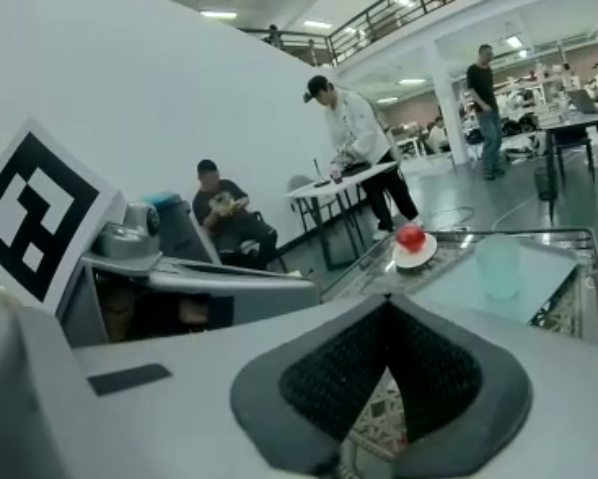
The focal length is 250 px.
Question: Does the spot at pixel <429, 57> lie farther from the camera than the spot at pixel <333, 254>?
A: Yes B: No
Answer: A

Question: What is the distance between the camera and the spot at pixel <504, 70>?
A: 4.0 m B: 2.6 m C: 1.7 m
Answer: B

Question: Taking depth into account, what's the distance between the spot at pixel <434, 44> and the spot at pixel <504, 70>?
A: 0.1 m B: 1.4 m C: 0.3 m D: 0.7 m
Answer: B

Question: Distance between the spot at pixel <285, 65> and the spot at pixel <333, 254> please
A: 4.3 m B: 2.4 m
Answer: B

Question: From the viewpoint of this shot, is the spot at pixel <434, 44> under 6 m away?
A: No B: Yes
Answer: B

